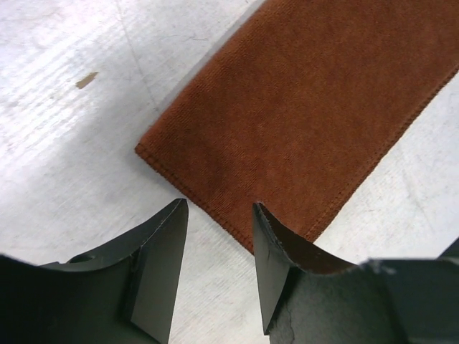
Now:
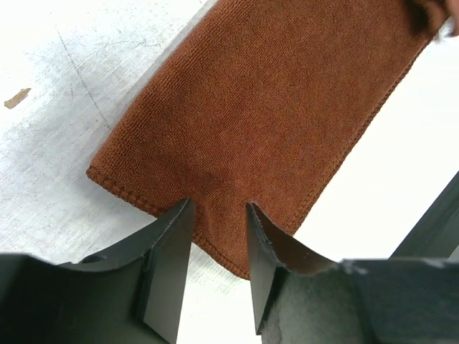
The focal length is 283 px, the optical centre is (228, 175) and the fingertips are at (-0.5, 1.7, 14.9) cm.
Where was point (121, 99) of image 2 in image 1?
[170, 86]
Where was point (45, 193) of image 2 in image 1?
[100, 164]
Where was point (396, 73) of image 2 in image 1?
[440, 76]
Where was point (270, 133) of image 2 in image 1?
[304, 129]
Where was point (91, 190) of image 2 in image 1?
[138, 165]
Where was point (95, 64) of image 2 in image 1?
[150, 53]
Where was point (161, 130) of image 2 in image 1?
[203, 119]
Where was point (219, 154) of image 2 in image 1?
[254, 145]
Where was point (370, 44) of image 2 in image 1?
[413, 46]
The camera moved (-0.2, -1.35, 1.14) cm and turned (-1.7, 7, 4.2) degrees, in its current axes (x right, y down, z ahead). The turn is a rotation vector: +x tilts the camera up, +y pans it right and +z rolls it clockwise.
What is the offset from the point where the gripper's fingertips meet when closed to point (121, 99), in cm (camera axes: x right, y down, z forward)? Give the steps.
Match in image 1: (170, 86)
Lens distortion: small
Without the rotation = (170, 86) rotated by (1.7, -7, -4.2) degrees = (125, 79)
Parallax in y = 79 − 99 = -20 px
Pixels from centre = 79 − 175 = -96 px
Depth = (focal length × move down − pixels from centre × move ahead) ÷ parallax = (283 × (-1.35) − (-96) × 1.14) ÷ (-20) = (-382.05 − (-109.44)) ÷ (-20) = -272.61 ÷ (-20) = 13.6 cm
Right of the camera = (x − centre x) × depth ÷ focal length = (121 − 228) × 13.6 ÷ 283 = -5.1 cm
Down from the camera = (y − centre y) × depth ÷ focal length = (99 − 175) × 13.6 ÷ 283 = -3.7 cm
Offset = (right, down, depth) − fingertips = (-5.1, -3.7, 13.6) − (-0.5, 1.7, 14.9) = (-4.6, -5.4, -1.3) cm
Between the fingers? no
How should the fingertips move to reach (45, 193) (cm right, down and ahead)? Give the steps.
Match in image 1: (100, 164)
Lens distortion: small
Without the rotation = (100, 164) rotated by (1.7, -7, -4.2) degrees = (55, 166)
Parallax in y = 166 − 193 = -27 px
Pixels from centre = 166 − 175 = -9 px
Depth = (focal length × move down − pixels from centre × move ahead) ÷ parallax = (283 × (-1.35) − (-9) × 1.14) ÷ (-27) = (-382.05 − (-10.26)) ÷ (-27) = -371.79 ÷ (-27) = 13.8 cm
Right of the camera = (x − centre x) × depth ÷ focal length = (45 − 228) × 13.8 ÷ 283 = -8.9 cm
Down from the camera = (y − centre y) × depth ÷ focal length = (193 − 175) × 13.8 ÷ 283 = 0.9 cm
Offset = (right, down, depth) − fingertips = (-8.9, 0.9, 13.8) − (-0.5, 1.7, 14.9) = (-8.4, -0.8, -1.1) cm
Between the fingers? no
